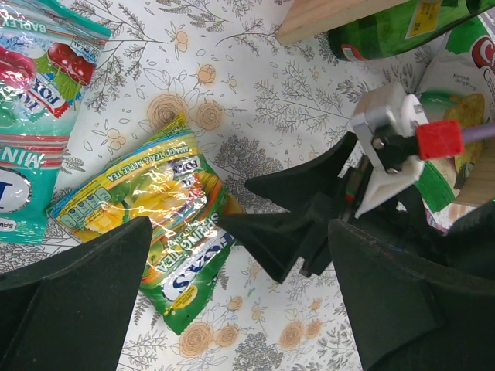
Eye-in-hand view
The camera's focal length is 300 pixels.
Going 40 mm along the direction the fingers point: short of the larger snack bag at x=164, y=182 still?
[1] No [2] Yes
2

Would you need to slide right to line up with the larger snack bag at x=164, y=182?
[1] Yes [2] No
2

